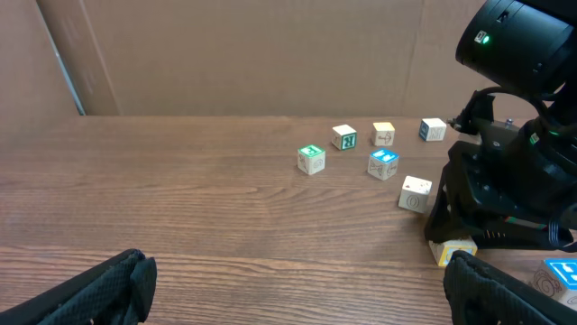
(1) how much do we shift the wrist sideways to center the fingers on the blue H-marked wooden cube seen at (554,280)
A. left by 8.7 inches
B. right by 8.7 inches
Solution: B.
(2) Are the gripper fingertips closer than 6.8 inches to the pale cube seen at (416,190)?
A. No
B. Yes
Solution: A.
(3) Tell me the gap between the fingertips and the blue-faced cube seen at (383,159).
A. 8.6 inches
B. 13.2 inches
Solution: B.
(4) How far to go forward till I'm level with the blue H-marked wooden cube seen at (554,280)?
A. 9.7 inches
B. 4.1 inches
C. 6.3 inches
Solution: B.
